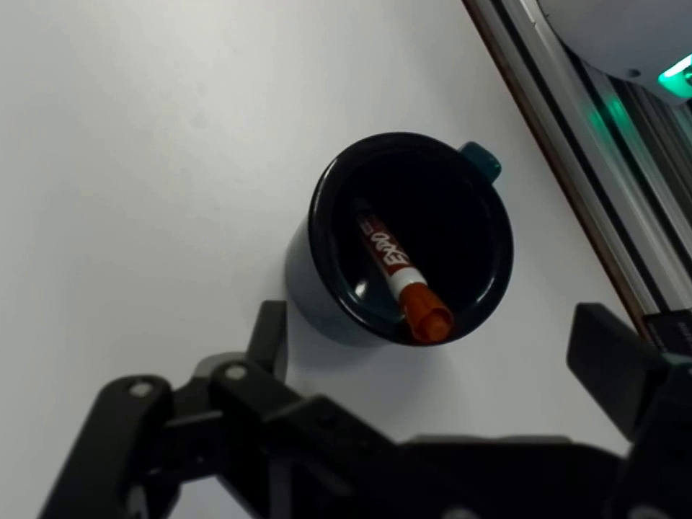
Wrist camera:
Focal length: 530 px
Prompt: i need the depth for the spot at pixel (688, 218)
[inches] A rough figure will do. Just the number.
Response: 15

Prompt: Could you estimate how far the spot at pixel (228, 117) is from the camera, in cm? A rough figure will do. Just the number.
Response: 33

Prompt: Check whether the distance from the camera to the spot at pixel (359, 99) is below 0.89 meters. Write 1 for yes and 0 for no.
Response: 1

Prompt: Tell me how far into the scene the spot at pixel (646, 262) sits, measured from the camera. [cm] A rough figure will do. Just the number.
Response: 36

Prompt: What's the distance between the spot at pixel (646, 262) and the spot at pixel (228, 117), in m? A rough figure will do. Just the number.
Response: 0.29

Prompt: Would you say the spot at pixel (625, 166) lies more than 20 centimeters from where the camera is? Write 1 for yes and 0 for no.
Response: 1

